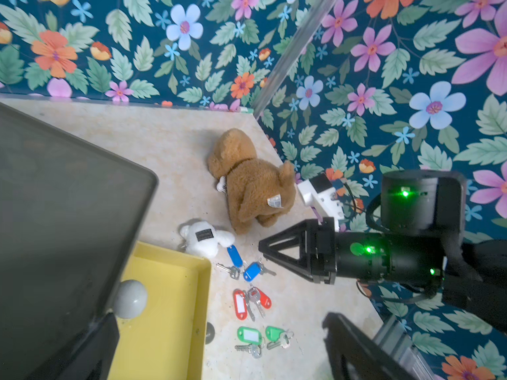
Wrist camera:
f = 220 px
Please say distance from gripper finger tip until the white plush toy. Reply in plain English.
I estimate 31.8 cm.
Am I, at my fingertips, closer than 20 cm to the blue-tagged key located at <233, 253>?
no
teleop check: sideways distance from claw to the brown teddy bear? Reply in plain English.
About 6.8 cm right.
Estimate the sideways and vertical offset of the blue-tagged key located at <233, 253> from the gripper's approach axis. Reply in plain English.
Shift 1.9 cm right and 21.7 cm down.
